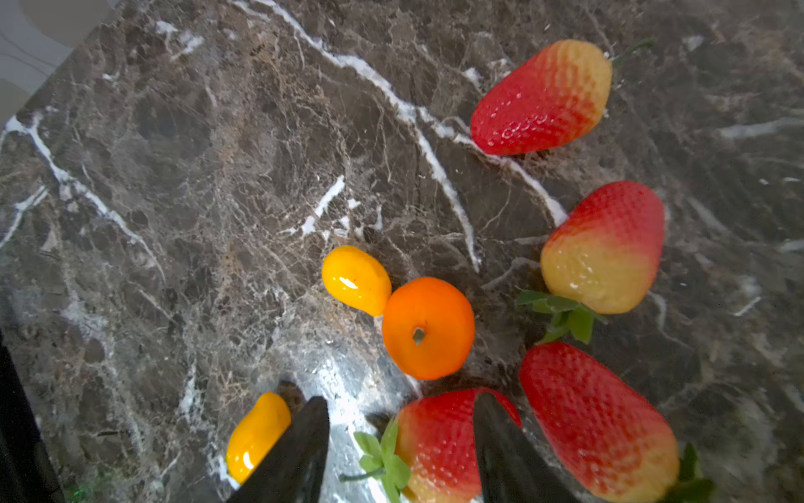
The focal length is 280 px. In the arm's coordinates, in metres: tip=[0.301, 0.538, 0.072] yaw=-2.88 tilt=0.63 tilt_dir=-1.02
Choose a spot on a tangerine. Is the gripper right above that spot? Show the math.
Tangerine: pixel (428, 328)
Going straight down, the gripper lands at: (412, 381)
Offset right in the picture ≈ 0.008 m
Offset up in the picture ≈ 0.022 m
Picture right, in the arm's axes = (cos(yaw), sin(yaw)) = (cos(-2.88), sin(-2.88)) = (-0.966, -0.259)
Picture up, in the arm's axes = (-sin(yaw), cos(yaw)) = (0.259, -0.966)
Move = offset right × picture right + offset up × picture up = 0.008 × (-0.966, -0.259) + 0.022 × (0.259, -0.966) = (-0.002, -0.023) m
New position = tip + move = (0.301, 0.538) + (-0.002, -0.023) = (0.299, 0.515) m
Distance to move = √((-0.002)² + (-0.023)²) = 0.023 m
Lined up (within 0.02 m)? 0.023 ≥ 0.02, so no
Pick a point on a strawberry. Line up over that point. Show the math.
Strawberry: pixel (434, 444)
Going straight down, the gripper lands at: (412, 381)
Offset right in the picture ≈ 0.010 m
Offset up in the picture ≈ -0.021 m
Picture right, in the arm's axes = (cos(yaw), sin(yaw)) = (cos(-2.88), sin(-2.88)) = (-0.966, -0.259)
Picture up, in the arm's axes = (-sin(yaw), cos(yaw)) = (0.259, -0.966)
Move = offset right × picture right + offset up × picture up = 0.010 × (-0.966, -0.259) + (-0.021) × (0.259, -0.966) = (-0.015, 0.018) m
New position = tip + move = (0.301, 0.538) + (-0.015, 0.018) = (0.286, 0.556) m
Distance to move = √((-0.015)² + 0.018²) = 0.023 m
Already lined up (within 0.02 m)? 0.023 ≥ 0.02, so no
